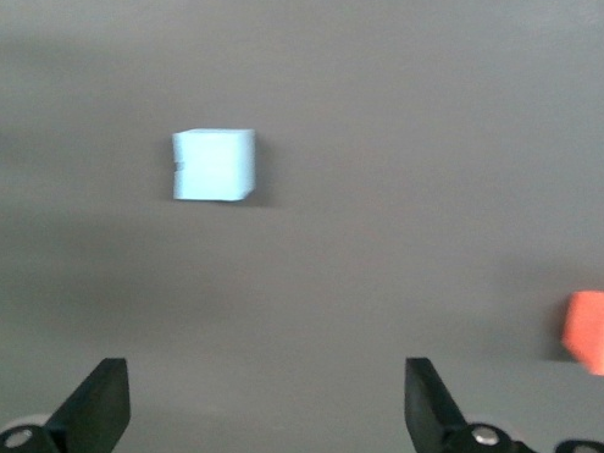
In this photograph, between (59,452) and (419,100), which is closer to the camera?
(59,452)

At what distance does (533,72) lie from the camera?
451 millimetres

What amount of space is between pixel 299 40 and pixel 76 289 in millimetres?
363

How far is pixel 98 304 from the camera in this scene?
52.9cm

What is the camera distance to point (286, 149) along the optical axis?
0.48 m

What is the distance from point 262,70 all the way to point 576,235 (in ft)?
1.19

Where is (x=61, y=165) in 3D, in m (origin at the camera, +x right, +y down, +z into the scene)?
(-0.255, -0.065, 0.488)

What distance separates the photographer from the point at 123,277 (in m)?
0.52

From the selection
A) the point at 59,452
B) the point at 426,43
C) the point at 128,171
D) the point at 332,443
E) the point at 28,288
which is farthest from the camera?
the point at 332,443

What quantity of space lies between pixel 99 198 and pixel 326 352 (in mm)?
300

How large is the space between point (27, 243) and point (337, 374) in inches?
14.79

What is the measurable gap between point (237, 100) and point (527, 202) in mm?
312

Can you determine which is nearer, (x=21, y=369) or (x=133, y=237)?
(x=133, y=237)

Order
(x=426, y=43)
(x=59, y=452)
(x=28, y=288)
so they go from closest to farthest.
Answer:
(x=59, y=452), (x=426, y=43), (x=28, y=288)

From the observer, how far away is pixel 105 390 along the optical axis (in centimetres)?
13.5

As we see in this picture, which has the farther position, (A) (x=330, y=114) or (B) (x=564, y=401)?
(B) (x=564, y=401)

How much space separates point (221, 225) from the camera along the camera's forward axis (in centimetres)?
50.1

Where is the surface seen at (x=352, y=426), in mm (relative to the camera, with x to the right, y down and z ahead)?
(58, 233, 560)

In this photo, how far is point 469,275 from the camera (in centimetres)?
50.7

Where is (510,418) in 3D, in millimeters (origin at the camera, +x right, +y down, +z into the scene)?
(238, 219, 551)

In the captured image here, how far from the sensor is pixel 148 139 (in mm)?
480

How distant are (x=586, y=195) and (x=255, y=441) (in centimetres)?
45.6

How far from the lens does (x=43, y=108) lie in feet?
1.55
